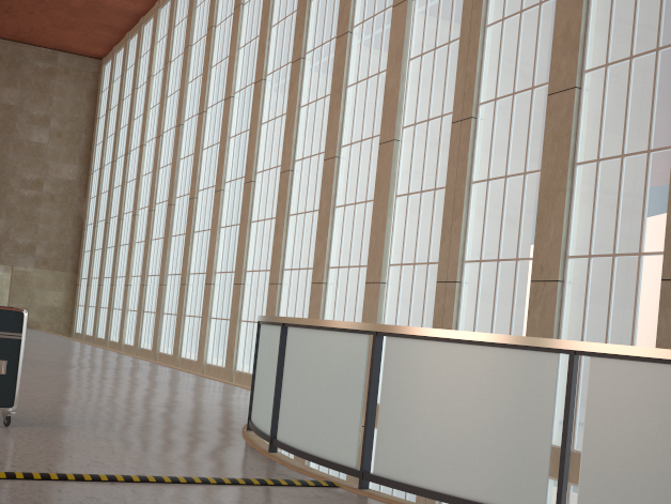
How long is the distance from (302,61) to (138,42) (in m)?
24.3

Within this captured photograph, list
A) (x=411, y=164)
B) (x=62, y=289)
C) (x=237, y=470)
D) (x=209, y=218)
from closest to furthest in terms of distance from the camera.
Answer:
(x=237, y=470)
(x=411, y=164)
(x=209, y=218)
(x=62, y=289)

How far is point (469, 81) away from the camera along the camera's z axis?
2045 centimetres

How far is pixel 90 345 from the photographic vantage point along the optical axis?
41.5m

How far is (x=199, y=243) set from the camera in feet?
122

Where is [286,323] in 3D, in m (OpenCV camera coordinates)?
(-0.62, 0.92, 12.03)

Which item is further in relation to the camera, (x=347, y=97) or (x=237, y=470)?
(x=347, y=97)

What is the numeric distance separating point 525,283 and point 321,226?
31.2 feet

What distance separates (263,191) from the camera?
31.4 meters

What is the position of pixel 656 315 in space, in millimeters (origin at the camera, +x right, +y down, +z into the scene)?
(5032, 992, 14850)

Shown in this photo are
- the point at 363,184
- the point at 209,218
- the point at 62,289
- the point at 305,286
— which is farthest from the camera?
the point at 62,289

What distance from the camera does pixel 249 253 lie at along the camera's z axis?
105 ft

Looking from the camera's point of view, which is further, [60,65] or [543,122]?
[60,65]

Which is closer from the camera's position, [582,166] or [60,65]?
[582,166]

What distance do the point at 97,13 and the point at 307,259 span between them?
1160 inches

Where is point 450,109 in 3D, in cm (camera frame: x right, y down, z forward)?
(256, -316, 2130)

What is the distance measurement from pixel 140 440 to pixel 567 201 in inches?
352

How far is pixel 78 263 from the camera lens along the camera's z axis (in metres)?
59.4

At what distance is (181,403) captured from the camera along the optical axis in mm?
17767

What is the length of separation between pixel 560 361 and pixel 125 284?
3371 cm

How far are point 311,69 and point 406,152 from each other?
23.6ft

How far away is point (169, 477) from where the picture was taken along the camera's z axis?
929 centimetres

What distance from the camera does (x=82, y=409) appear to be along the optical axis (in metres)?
15.1
